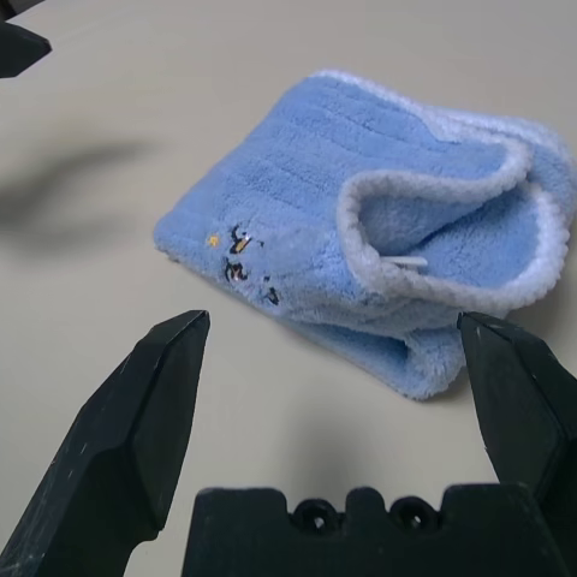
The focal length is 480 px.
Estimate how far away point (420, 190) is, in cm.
15.5
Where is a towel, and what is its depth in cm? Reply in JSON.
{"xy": [373, 213], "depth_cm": 15.7}
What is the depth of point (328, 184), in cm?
20.0
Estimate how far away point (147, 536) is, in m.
0.089
